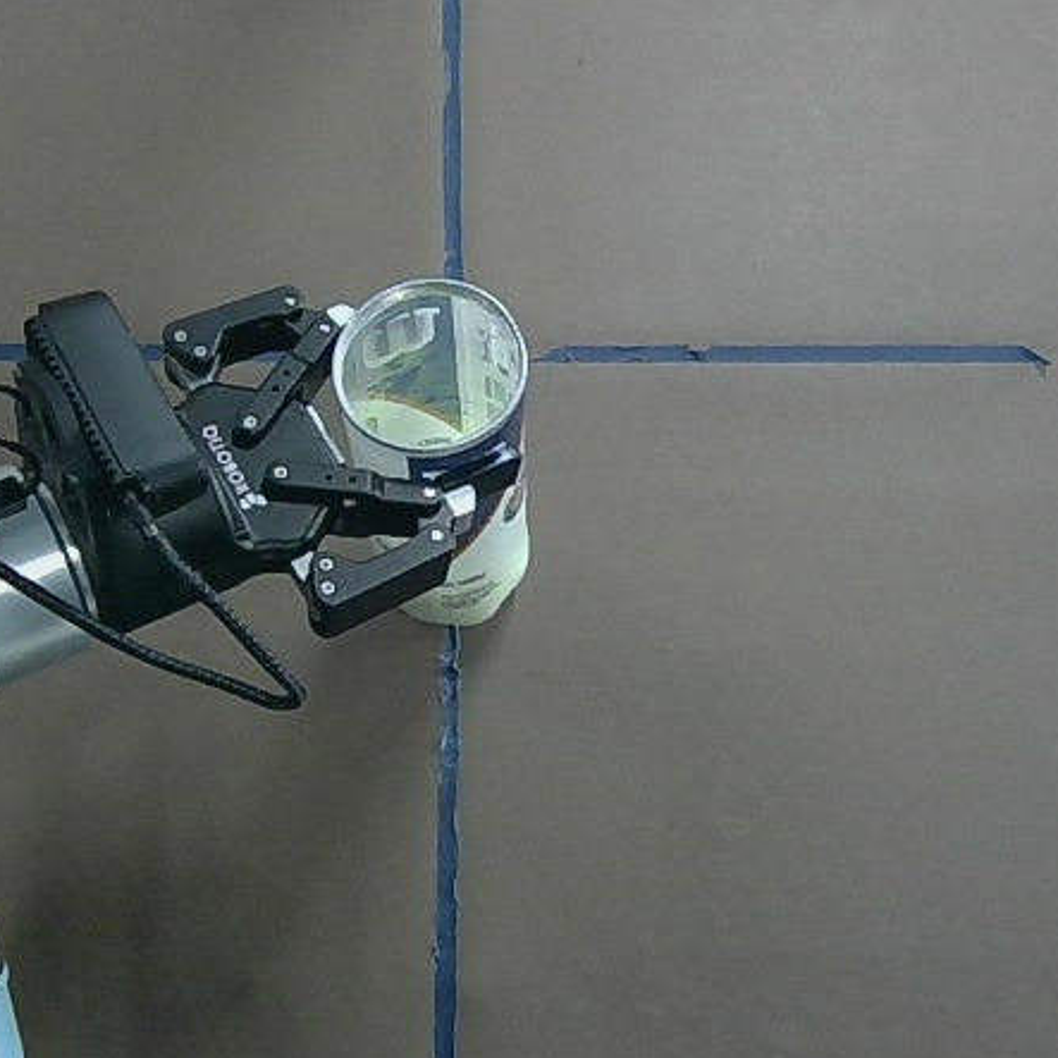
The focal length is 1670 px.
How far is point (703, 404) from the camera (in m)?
0.891
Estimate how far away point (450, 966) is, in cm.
78.3
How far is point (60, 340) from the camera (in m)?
0.558
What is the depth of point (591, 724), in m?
0.826
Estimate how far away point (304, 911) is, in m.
0.794
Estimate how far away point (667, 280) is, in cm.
91.5
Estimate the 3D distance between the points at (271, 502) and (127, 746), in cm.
23.9
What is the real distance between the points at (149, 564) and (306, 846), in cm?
24.4
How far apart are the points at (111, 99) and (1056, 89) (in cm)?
54.4
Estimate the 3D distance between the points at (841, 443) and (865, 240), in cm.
12.5
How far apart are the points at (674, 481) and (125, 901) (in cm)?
34.7
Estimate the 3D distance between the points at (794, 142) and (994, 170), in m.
0.114
